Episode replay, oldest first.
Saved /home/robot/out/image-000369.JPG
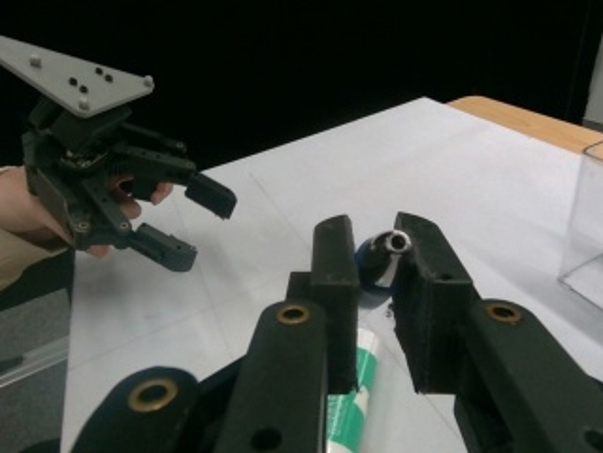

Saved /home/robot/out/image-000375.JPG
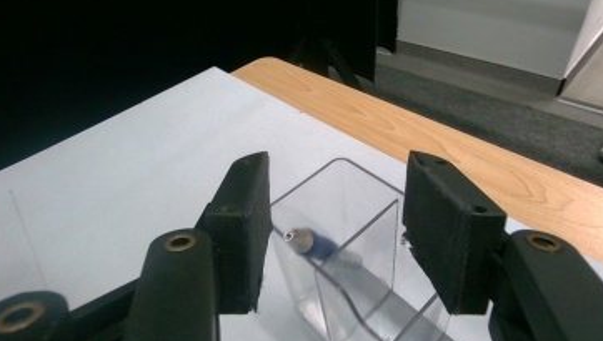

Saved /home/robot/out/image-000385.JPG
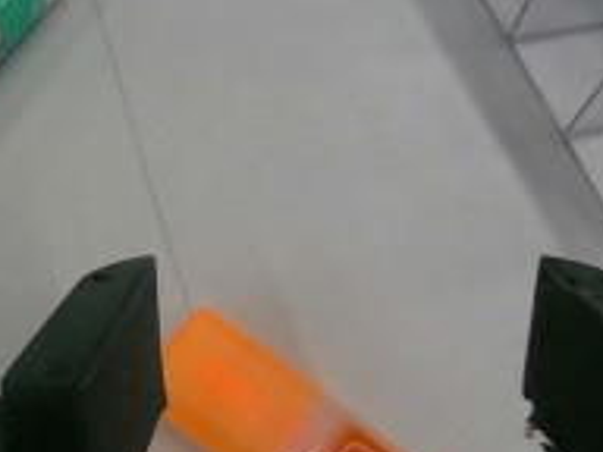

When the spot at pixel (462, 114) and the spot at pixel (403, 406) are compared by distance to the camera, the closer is the spot at pixel (403, 406).
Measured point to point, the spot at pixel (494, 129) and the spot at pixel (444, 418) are 0.096 meters apart.
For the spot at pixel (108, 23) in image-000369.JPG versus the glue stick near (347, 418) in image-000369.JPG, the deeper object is the spot at pixel (108, 23) in image-000369.JPG.
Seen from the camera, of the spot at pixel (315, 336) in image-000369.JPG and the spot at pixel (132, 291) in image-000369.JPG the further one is the spot at pixel (132, 291) in image-000369.JPG.
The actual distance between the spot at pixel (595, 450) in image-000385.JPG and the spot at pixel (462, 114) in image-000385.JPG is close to 0.153 meters.
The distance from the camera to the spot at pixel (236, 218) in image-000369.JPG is 0.428 meters.
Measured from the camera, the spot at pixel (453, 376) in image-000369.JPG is 0.077 meters away.
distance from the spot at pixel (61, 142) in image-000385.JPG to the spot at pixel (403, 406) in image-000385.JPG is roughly 0.123 meters
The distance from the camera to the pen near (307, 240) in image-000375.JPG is 0.143 meters.
